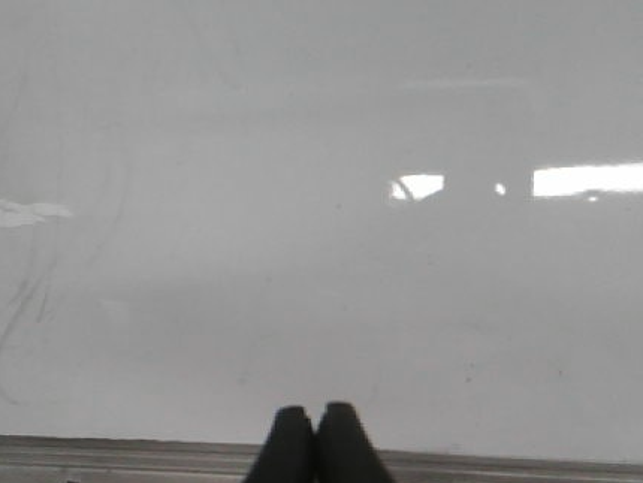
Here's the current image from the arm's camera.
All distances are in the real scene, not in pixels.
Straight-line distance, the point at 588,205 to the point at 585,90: 1 inch.
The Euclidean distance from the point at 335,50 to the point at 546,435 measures 4 inches.
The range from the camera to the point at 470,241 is 7 inches.
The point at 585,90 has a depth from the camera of 7 inches.
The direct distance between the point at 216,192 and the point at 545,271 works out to 3 inches.
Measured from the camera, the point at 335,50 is 7 inches away.
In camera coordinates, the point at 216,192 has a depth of 8 inches.
